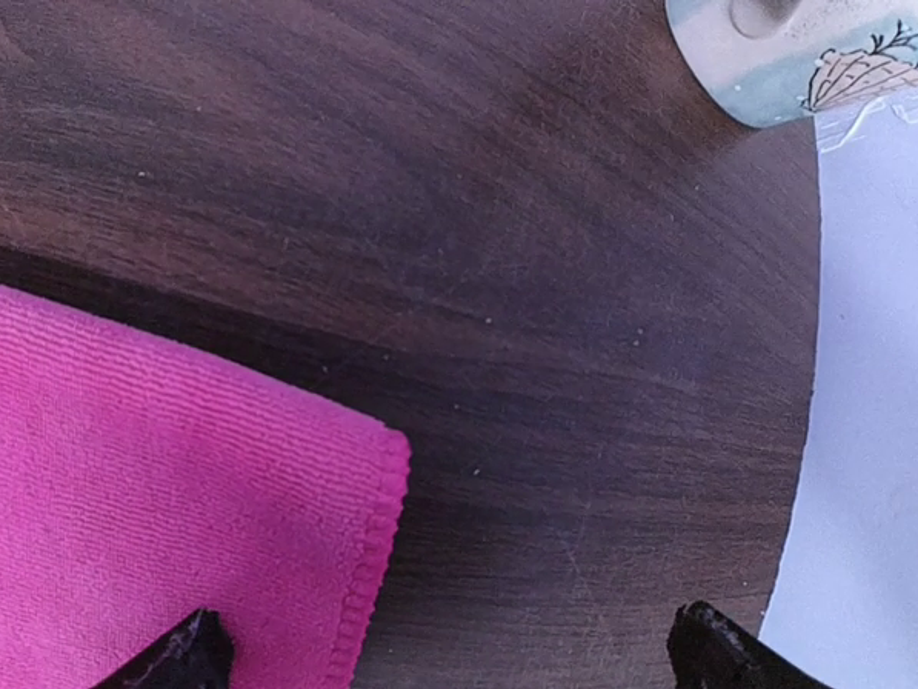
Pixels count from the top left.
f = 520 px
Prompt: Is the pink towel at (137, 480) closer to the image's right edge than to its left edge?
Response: no

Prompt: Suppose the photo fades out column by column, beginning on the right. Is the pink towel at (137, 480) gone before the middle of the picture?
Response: no

